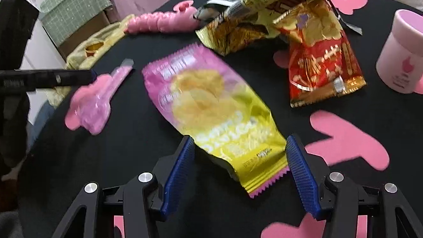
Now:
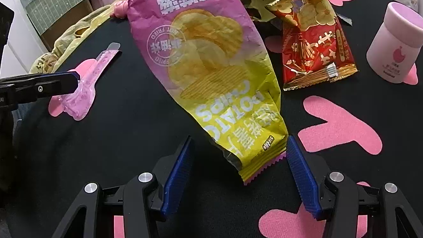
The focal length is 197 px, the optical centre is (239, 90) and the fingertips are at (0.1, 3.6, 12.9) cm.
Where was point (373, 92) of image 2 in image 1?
[381, 104]
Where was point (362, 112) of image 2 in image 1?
[369, 126]
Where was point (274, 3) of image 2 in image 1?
[278, 19]
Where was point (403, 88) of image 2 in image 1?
[414, 98]
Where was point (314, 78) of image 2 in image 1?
[321, 93]
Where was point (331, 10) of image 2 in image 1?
[337, 23]
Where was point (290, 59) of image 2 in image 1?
[297, 75]
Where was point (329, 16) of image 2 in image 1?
[335, 30]
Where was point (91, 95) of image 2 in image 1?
[106, 110]
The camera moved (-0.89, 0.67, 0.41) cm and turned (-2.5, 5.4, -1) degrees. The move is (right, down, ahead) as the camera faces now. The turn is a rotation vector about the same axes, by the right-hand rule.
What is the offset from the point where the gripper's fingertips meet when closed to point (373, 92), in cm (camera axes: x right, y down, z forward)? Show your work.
Same point in image 1: (381, 104)
Lens distortion: too large to triangulate
Estimated depth ≈ 14.8 cm
Right of the camera ≈ 12.0 cm
Down from the camera ≈ 0.2 cm
Offset = (right, down, depth) − fingertips = (12.0, 0.2, 14.8) − (0.1, 3.6, 12.9) = (11.9, -3.4, 1.9) cm
Between the fingers? no
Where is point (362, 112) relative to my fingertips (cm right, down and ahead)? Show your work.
Same point in image 1: (369, 126)
Lens distortion: too large to triangulate
Estimated depth ≈ 13.6 cm
Right of the camera ≈ 9.9 cm
Down from the camera ≈ 1.7 cm
Offset = (right, down, depth) − fingertips = (9.9, 1.7, 13.6) − (0.1, 3.6, 12.9) = (9.8, -1.9, 0.7) cm
Between the fingers? no
